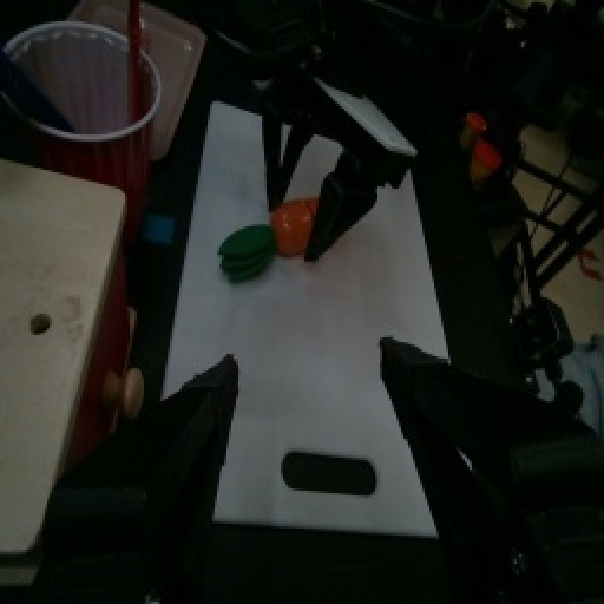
<question>How much further away from here is the surface at (336, 270) than the surface at (298, 567)?</question>
<answer>~146 millimeters.</answer>
<question>How much further away from here is the surface at (376, 251) than the surface at (109, 279)?</question>
<answer>~248 millimeters.</answer>
<question>How much further away from here is the surface at (109, 204) than the surface at (76, 357)?</question>
<answer>~48 millimeters.</answer>
<question>What distance is the surface at (116, 206) from the camera at?</question>
<answer>~234 millimeters.</answer>
<question>If you stretched a string from the surface at (376, 251) straight to the surface at (336, 270), how long would it be?</question>
<answer>~68 millimeters.</answer>
<question>Not the pixel distance, the real one: how far is the surface at (109, 279) from the surface at (298, 567)?</question>
<answer>~209 millimeters.</answer>
